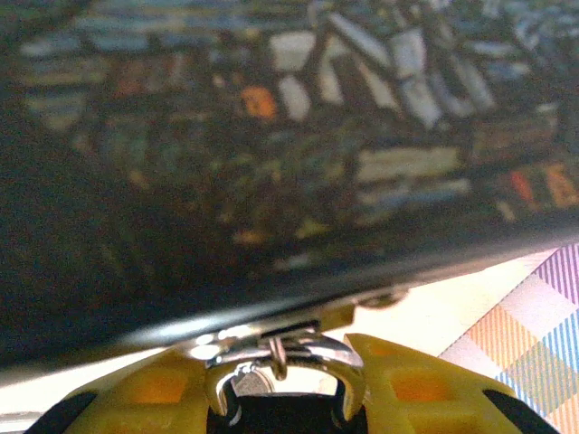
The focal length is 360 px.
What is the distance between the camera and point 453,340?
2.174ft

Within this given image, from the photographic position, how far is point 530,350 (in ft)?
2.110

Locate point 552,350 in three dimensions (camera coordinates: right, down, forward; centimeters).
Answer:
(47.6, 23.5, 62.4)

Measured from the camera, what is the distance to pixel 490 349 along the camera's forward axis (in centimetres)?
68.2

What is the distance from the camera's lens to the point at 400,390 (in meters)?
0.064

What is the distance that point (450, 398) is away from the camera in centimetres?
6.1

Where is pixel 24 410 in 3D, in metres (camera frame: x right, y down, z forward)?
(-0.185, 0.137, 0.250)

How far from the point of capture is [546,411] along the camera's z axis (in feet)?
1.982

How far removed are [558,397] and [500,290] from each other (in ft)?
0.675

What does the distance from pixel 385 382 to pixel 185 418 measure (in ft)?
0.118

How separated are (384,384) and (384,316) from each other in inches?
15.76

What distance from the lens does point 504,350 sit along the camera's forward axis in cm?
66.8

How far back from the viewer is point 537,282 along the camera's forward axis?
0.666 m

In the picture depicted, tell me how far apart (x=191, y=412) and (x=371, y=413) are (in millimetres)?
29

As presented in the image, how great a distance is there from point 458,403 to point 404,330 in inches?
19.16

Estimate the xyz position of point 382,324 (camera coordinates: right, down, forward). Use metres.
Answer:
(0.124, 0.134, 0.449)

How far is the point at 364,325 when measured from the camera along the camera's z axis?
0.427 metres
